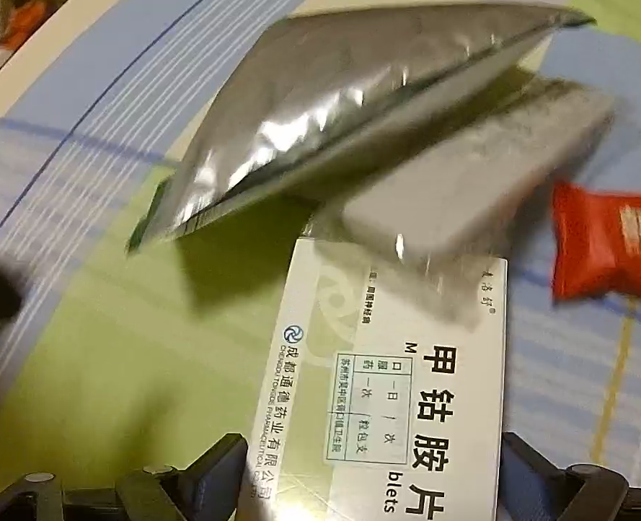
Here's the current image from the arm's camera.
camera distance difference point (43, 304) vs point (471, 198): 59 mm
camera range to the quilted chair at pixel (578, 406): not in view
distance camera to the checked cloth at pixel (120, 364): 195 mm
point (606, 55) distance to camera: 246 mm
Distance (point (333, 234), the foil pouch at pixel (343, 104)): 46 mm
